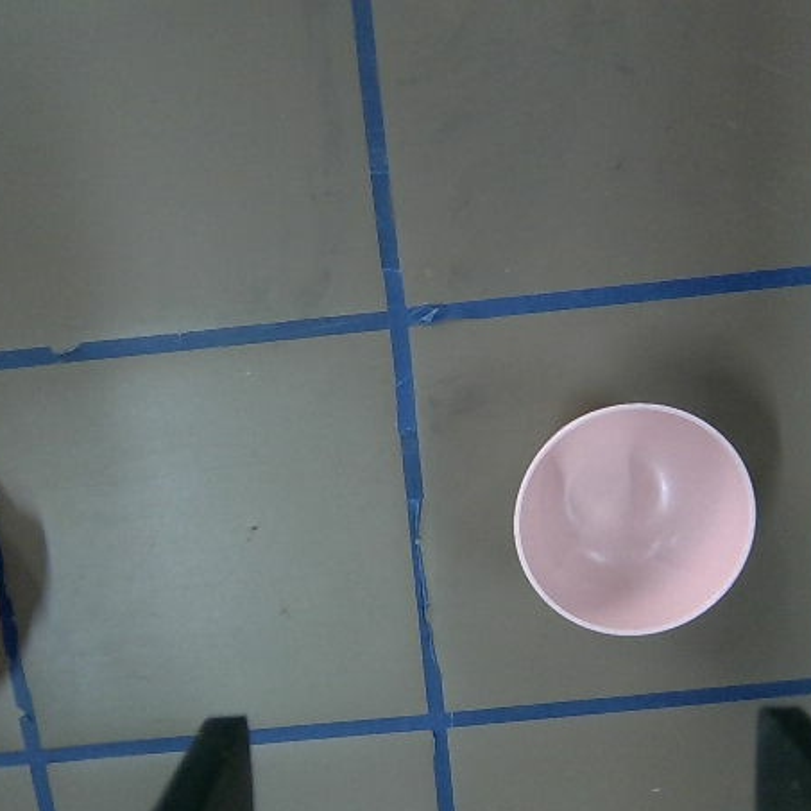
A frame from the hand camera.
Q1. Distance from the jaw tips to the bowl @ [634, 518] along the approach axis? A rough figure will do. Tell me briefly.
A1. Around 30 cm to go.

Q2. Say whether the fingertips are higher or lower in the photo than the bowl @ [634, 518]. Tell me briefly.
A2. The fingertips are lower in the photo.

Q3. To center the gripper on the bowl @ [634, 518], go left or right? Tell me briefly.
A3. Easy: right.

